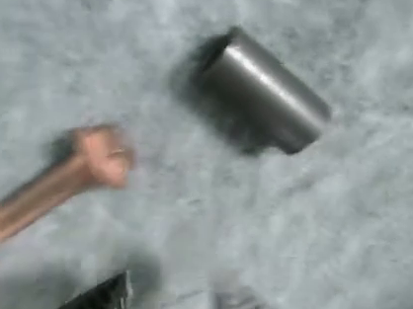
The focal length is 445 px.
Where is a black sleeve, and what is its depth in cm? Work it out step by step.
Pixel: (263, 90)
Opposite edges: (208, 42), (316, 140)
Size in pixels = √((316 − 208)² + (140 − 42)²) = 146 px
Physical size ≈ 3.9 cm
Depth = focal length × physical size / size in pixels = 445 × 3.9 / 146 = 11.9 cm
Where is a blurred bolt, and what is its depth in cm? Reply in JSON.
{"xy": [17, 207], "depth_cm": 12.8}
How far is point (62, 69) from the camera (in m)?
0.12
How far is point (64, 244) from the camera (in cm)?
13.8
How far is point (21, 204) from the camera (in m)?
0.13
